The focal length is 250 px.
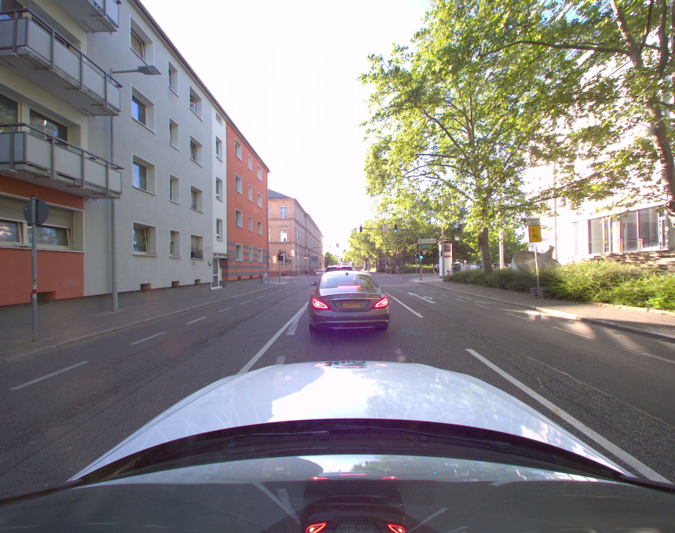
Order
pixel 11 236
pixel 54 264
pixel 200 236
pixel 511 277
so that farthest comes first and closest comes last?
pixel 200 236 > pixel 511 277 > pixel 54 264 > pixel 11 236

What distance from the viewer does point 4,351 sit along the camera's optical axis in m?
5.04

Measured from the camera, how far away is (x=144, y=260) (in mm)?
10707

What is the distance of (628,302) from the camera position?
7854 millimetres

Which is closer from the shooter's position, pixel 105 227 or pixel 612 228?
pixel 105 227

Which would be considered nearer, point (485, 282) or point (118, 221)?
point (118, 221)

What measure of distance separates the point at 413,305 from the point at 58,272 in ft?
37.8

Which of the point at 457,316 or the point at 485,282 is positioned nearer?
the point at 457,316

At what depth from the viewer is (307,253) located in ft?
187

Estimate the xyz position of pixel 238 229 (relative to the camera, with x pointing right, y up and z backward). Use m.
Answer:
(-8.31, 2.82, -20.21)

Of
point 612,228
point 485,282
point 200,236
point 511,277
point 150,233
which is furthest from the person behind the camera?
point 612,228

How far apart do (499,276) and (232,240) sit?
1806 centimetres

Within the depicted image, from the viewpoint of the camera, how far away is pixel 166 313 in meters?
9.08

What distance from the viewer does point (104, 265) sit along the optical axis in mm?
8940

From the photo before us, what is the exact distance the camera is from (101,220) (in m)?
8.86

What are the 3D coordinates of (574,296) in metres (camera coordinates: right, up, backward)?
(8.93, -1.21, -9.70)

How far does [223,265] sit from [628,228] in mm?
34425

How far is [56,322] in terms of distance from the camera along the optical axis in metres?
7.31

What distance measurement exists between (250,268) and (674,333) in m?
23.1

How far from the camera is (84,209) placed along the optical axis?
8280mm

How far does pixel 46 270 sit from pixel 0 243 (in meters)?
1.05

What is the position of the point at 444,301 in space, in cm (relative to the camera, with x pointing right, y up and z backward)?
(443, -157, -1095)

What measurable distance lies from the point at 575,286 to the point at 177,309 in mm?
15261
